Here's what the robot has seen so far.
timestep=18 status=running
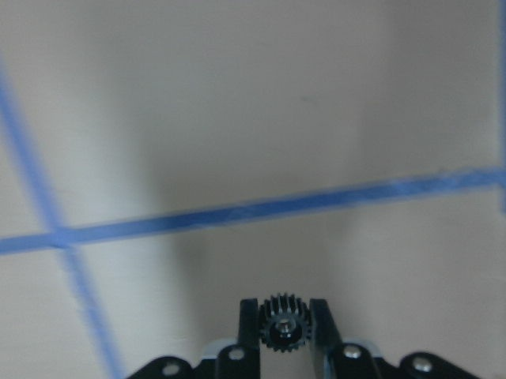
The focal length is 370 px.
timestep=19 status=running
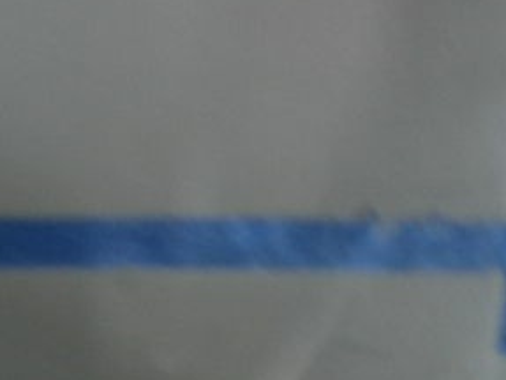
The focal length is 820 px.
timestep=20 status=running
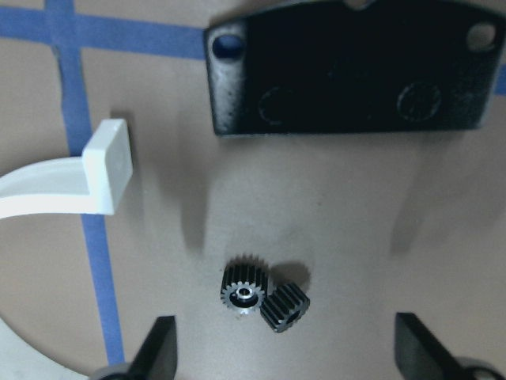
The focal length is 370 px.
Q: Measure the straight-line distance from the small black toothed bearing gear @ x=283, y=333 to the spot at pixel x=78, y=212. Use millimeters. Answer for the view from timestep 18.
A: 150 mm
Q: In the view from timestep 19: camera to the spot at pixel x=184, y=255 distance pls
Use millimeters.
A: 153 mm
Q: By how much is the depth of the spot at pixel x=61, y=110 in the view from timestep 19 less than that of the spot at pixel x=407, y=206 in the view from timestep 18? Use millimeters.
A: 66 mm
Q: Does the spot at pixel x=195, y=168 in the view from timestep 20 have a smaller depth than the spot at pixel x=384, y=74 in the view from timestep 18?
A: yes
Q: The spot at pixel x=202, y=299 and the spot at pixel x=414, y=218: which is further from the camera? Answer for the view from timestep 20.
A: the spot at pixel x=202, y=299
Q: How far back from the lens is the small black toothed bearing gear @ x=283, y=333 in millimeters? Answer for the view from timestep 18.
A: 134 mm
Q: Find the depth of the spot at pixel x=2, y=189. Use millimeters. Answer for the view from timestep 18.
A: 218 mm
